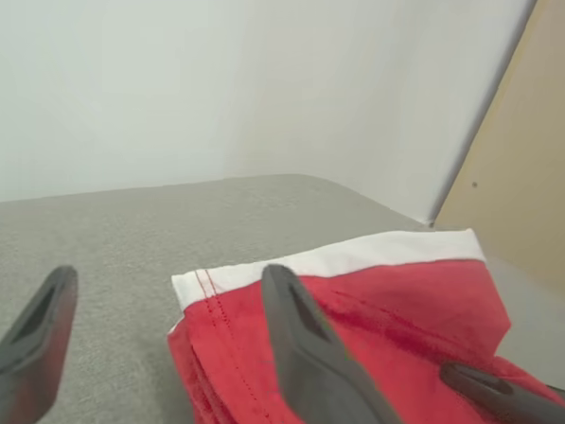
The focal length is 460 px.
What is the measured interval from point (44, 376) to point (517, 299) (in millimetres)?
477

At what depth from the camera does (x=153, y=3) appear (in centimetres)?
56.5

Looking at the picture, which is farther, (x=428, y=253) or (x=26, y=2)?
(x=26, y=2)

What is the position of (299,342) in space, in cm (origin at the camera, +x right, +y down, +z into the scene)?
(0.3, 2.4, 8.6)

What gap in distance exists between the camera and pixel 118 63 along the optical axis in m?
0.558

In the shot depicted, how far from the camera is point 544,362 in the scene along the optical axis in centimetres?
38.4

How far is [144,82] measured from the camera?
595 mm

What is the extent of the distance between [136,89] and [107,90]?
0.043m

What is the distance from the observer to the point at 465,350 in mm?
227

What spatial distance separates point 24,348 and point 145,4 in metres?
0.569

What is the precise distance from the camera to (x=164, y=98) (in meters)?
0.627

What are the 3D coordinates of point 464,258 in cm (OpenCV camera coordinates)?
(8.0, 2.2, 23.2)

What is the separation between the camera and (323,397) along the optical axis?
0.077 m

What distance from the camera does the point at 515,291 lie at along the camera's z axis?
0.489 m

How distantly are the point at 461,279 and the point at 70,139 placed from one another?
0.480 m

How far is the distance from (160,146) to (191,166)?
6.3cm

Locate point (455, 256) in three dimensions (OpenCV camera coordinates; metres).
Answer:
(0.076, 0.021, 0.231)

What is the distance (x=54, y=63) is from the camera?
0.497m

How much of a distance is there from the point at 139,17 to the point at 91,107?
0.120 meters
